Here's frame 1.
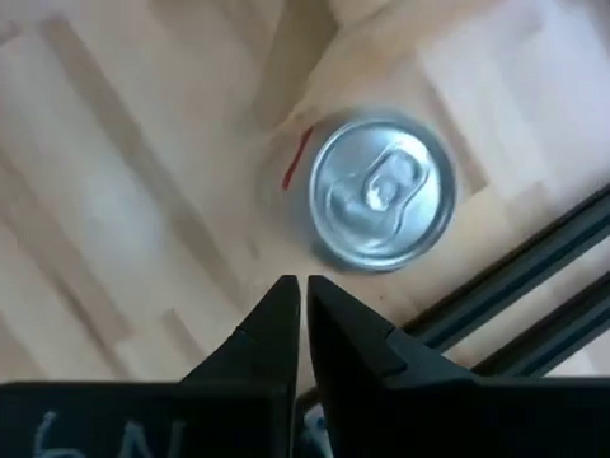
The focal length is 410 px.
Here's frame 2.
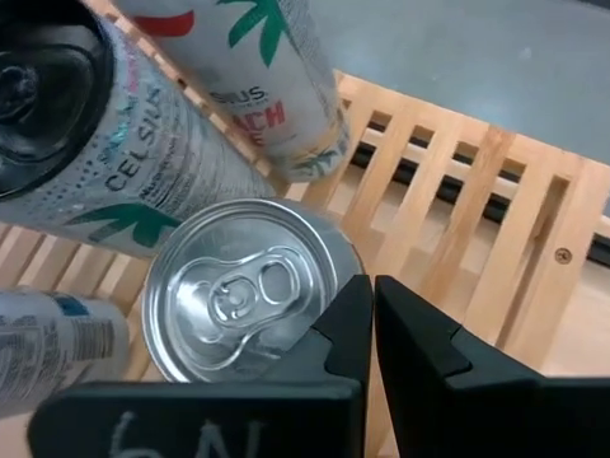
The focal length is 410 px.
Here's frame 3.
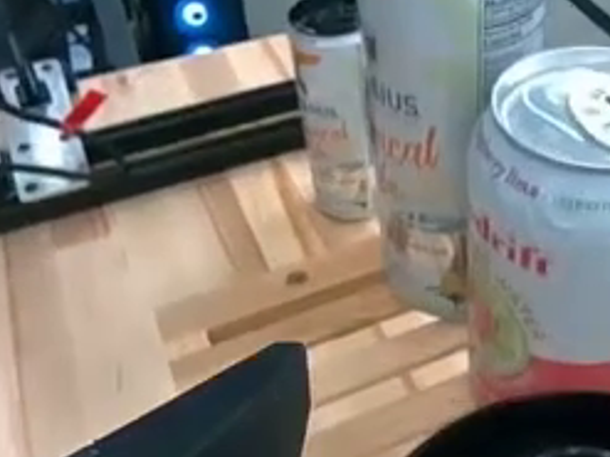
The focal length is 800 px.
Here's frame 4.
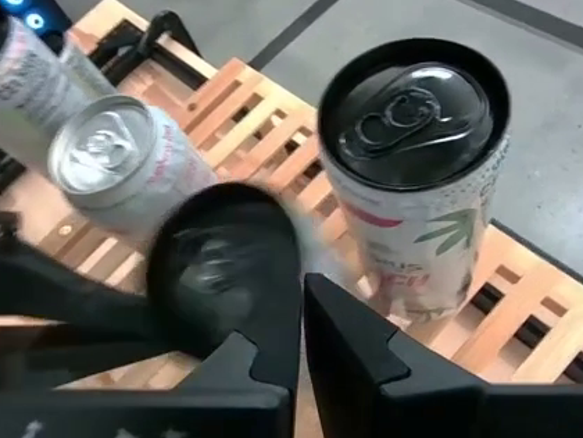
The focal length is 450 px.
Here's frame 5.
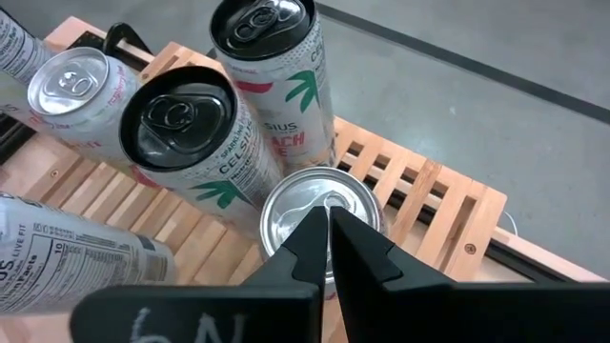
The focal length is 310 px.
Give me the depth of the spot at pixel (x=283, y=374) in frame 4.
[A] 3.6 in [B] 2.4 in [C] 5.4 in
[B] 2.4 in
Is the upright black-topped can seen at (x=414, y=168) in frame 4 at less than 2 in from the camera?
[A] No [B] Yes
[A] No
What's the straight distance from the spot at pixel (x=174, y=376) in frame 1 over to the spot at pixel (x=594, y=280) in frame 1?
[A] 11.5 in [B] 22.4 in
[A] 11.5 in
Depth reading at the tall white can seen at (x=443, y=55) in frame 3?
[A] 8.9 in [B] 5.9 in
[A] 8.9 in
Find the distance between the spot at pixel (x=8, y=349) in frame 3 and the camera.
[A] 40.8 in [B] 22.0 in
[B] 22.0 in
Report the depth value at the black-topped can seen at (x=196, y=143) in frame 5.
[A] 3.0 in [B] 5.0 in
[B] 5.0 in
